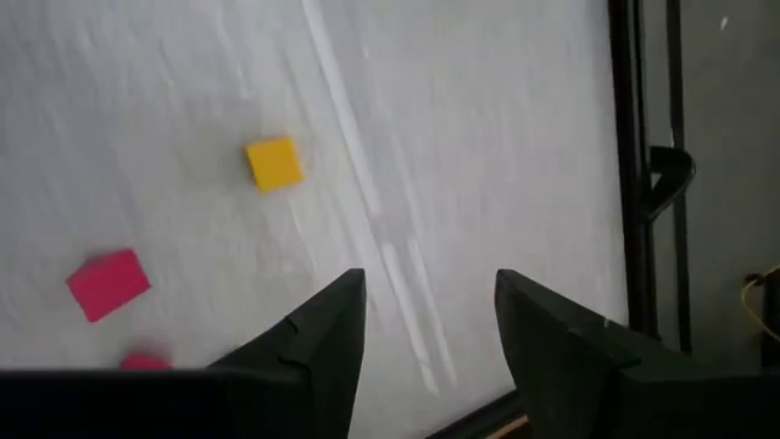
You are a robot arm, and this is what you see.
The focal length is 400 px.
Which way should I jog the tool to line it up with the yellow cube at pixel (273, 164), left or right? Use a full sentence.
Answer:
To center on the yellow cube at pixel (273, 164), the arm must translate left.
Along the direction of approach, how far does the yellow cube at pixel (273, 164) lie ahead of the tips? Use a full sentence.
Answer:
Along where the gripper points, the separation between its tips and the yellow cube at pixel (273, 164) is 16 centimeters.
